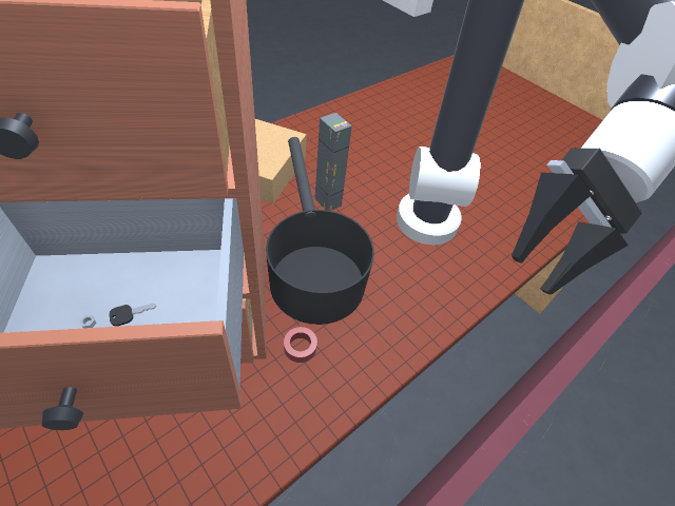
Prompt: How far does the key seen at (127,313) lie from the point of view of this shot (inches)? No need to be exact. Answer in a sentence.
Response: The key seen at (127,313) has a depth from the camera of 18 inches.

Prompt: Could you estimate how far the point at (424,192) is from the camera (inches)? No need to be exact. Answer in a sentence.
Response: In camera coordinates, the point at (424,192) has a depth of 29 inches.

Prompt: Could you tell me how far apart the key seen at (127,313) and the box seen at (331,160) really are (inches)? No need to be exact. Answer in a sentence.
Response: Measured point to point, the key seen at (127,313) and the box seen at (331,160) are 17 inches apart.

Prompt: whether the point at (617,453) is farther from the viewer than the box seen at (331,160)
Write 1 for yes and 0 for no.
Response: 1

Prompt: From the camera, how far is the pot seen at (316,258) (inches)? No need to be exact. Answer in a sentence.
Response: The pot seen at (316,258) sits 30 inches from the camera.

